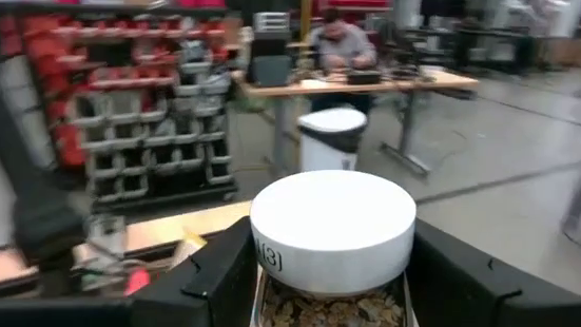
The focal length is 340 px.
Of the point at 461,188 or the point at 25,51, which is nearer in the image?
the point at 25,51

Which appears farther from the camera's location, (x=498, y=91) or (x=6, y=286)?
(x=498, y=91)

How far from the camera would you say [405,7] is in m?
5.00

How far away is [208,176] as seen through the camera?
91.29 inches

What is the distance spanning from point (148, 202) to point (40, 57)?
104.5 centimetres

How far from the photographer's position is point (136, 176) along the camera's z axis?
213.4 cm

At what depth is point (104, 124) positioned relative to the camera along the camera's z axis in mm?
1970

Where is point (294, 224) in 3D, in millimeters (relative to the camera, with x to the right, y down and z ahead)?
(1, 15, 85)

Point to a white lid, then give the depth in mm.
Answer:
(335, 230), 81 mm

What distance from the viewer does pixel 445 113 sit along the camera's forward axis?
441.8 centimetres

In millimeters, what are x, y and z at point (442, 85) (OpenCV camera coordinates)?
(1154, -587, 2582)

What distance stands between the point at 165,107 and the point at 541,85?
6024mm

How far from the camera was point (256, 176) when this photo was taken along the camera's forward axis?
2734mm

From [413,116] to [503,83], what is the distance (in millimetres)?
3665

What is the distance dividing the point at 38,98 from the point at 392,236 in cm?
268.1

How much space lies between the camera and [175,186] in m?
2.26

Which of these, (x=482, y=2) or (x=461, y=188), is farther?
(x=482, y=2)

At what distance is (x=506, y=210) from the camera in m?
2.40
